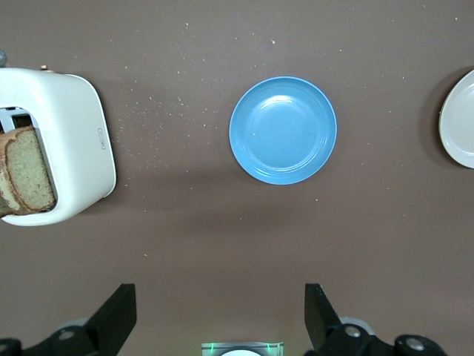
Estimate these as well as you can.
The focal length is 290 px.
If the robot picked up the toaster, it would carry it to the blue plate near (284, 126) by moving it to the right in the frame.
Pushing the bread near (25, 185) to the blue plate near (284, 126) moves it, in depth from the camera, farther
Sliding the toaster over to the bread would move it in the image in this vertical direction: down.
